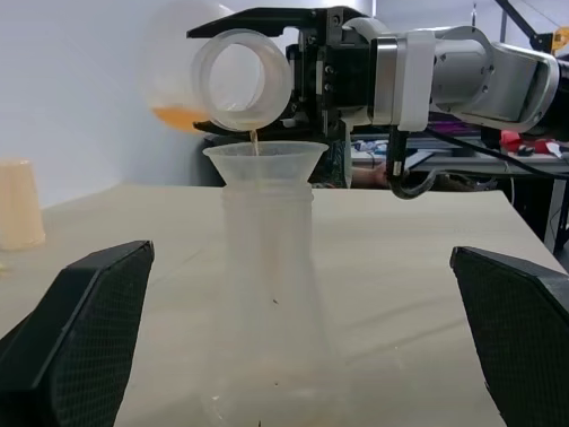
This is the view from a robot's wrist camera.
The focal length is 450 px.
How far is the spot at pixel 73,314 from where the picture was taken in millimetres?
64 millimetres

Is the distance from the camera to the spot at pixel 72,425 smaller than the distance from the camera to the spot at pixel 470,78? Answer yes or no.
Yes

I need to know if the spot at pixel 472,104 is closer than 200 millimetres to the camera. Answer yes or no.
No

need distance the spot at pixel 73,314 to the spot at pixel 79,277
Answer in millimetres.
10 millimetres

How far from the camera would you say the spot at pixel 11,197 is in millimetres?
532 millimetres

